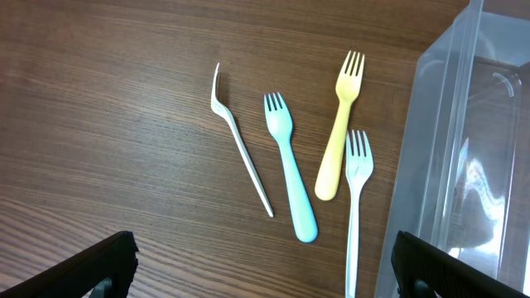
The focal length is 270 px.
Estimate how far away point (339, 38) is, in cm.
30.1
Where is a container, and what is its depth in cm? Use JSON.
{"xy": [460, 199], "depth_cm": 26.9}
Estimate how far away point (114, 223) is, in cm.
27.1
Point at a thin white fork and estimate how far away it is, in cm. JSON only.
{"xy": [359, 160], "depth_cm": 26.5}
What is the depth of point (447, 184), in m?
0.186
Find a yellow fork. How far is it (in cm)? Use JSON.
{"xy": [350, 77], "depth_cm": 28.7}
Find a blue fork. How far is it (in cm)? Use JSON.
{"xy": [277, 112], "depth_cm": 27.6}
